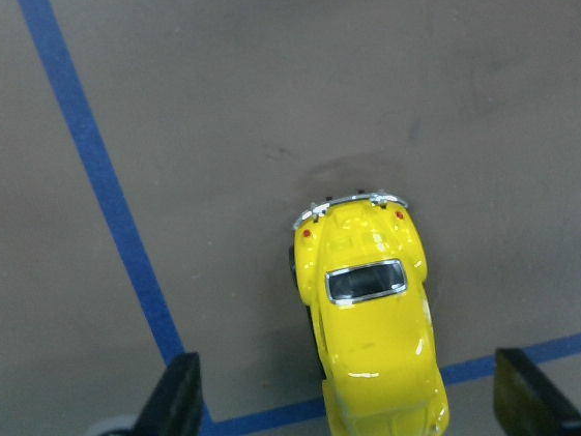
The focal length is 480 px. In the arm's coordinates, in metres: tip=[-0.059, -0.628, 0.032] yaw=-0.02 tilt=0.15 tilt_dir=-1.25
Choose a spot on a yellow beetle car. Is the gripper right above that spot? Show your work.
Yellow beetle car: at (358, 260)
Going straight down, the gripper lands at: (344, 360)
Error right in the image ≈ 0.004 m
Error up in the image ≈ 0.034 m
Image right, in the arm's axes = (cos(yaw), sin(yaw)) = (cos(-0.02), sin(-0.02)) = (1.000, -0.020)
Image up, in the arm's axes = (-sin(yaw), cos(yaw)) = (0.020, 1.000)
Move = error right * image right + error up * image up = 0.004 * (1.000, -0.020) + 0.034 * (0.020, 1.000) = (0.005, 0.034) m
Target = tip + move = (-0.059, -0.628) + (0.005, 0.034) = (-0.054, -0.594) m
Distance to move = sqrt(0.005^2 + 0.034^2) = 0.034 m
Lined up (within 0.02 m)? 0.034 >= 0.02, so no
